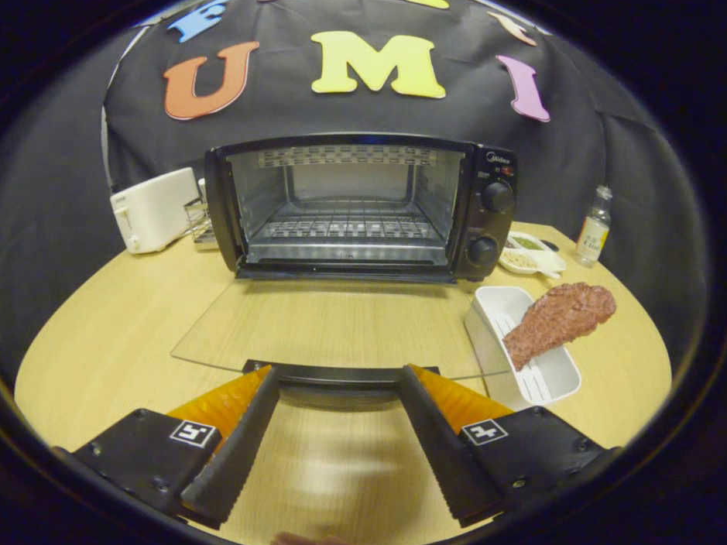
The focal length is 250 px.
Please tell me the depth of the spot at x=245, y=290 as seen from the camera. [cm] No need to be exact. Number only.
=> 28
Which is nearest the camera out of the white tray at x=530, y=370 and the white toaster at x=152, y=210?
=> white tray
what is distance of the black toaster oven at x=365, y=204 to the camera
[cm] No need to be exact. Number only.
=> 43
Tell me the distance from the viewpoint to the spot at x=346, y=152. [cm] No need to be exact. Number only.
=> 28
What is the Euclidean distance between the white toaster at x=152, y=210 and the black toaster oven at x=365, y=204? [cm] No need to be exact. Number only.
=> 41
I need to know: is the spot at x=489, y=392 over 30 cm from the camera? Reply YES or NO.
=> NO
